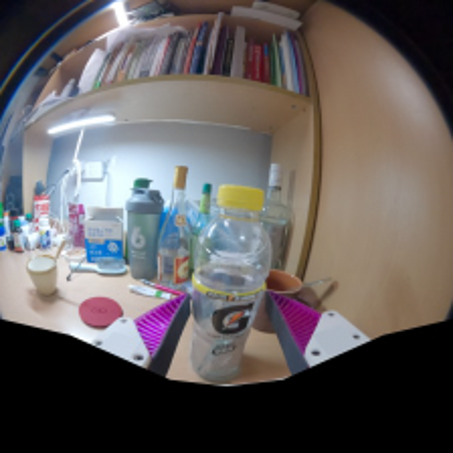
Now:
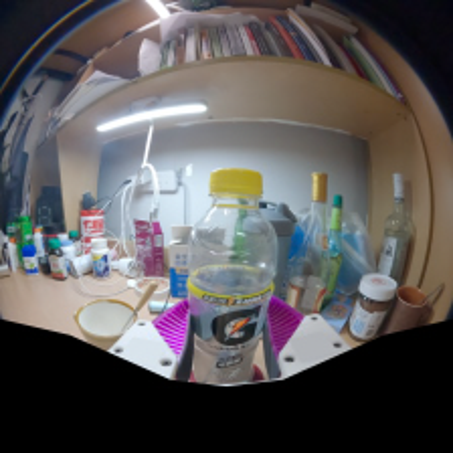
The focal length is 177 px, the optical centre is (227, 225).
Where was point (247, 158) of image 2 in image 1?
[158, 151]
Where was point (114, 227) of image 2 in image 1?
[56, 209]
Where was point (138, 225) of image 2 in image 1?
[71, 207]
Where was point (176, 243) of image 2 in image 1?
[90, 219]
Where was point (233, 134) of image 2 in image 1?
[150, 130]
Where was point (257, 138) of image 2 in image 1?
[169, 133]
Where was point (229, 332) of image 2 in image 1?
moved
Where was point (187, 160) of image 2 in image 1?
[112, 152]
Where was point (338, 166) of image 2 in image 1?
[242, 159]
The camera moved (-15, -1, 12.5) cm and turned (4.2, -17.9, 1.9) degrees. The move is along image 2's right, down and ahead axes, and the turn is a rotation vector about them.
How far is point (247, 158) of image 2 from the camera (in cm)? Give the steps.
In image 1: (158, 151)
Lens distortion: too large to triangulate
Estimated depth ≈ 59.3 cm
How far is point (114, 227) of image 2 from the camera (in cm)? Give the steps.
In image 1: (56, 209)
Lens distortion: too large to triangulate
Estimated depth ≈ 69.4 cm
